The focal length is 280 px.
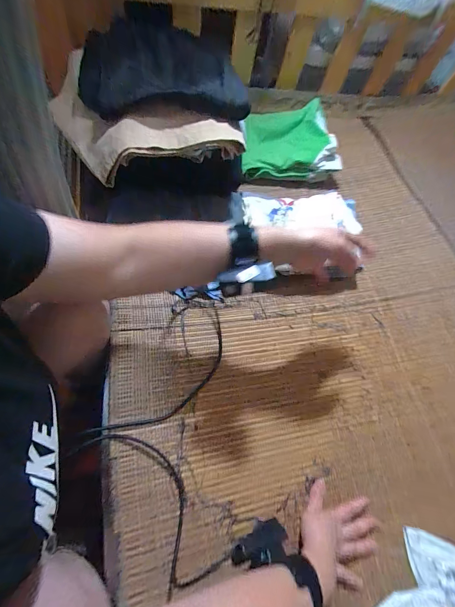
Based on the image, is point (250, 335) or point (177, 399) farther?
point (250, 335)

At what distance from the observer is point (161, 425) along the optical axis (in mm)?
432

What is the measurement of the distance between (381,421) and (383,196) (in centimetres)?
54.4

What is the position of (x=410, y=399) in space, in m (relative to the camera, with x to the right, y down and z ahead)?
(0.335, 0.175, 0.519)

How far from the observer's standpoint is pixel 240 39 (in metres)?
0.681

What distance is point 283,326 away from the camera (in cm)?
55.6

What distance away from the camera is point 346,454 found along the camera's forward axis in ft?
1.546

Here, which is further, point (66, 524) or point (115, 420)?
point (66, 524)

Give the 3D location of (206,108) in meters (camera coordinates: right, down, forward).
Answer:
(-0.032, -0.302, 0.439)

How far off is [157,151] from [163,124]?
0.052m

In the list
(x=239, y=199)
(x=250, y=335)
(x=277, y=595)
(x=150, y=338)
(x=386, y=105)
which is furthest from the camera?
(x=386, y=105)

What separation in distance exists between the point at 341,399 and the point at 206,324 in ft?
0.911

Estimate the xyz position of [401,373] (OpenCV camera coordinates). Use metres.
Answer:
(0.331, 0.133, 0.538)

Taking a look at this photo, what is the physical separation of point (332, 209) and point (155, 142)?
397mm

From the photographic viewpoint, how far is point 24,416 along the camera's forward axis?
264mm

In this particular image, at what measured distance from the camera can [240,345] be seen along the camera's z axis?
525mm

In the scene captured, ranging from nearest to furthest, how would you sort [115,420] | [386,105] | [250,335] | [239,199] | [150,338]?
[115,420] → [150,338] → [250,335] → [239,199] → [386,105]

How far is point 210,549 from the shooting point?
0.384m

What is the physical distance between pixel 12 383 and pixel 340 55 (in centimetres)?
104.7

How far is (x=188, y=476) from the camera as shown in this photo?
416mm

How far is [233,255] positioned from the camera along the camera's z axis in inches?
13.78

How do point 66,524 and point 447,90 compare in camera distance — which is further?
point 447,90

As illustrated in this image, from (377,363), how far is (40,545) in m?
0.547
